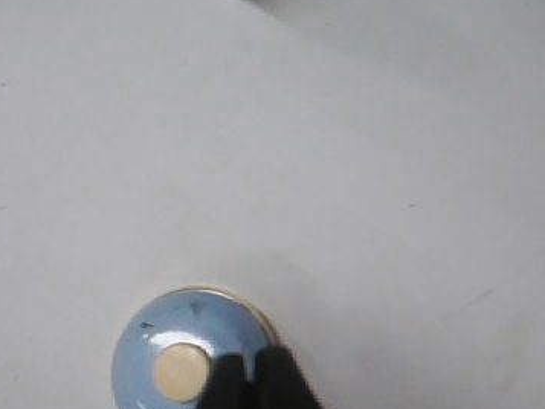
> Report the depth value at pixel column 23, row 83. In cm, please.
Pixel column 23, row 83 has a depth from the camera of 31.1 centimeters.
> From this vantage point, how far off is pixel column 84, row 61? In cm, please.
Pixel column 84, row 61 has a depth from the camera of 31.2 centimeters.
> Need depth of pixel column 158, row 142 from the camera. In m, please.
Looking through the camera, pixel column 158, row 142 is about 0.305 meters away.
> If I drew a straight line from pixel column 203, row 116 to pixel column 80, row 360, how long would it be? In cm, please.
Straight-line distance, pixel column 203, row 116 to pixel column 80, row 360: 10.9 centimeters.
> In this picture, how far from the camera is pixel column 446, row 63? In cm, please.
Looking through the camera, pixel column 446, row 63 is about 30.7 centimeters away.
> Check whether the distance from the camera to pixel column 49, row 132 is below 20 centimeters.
No
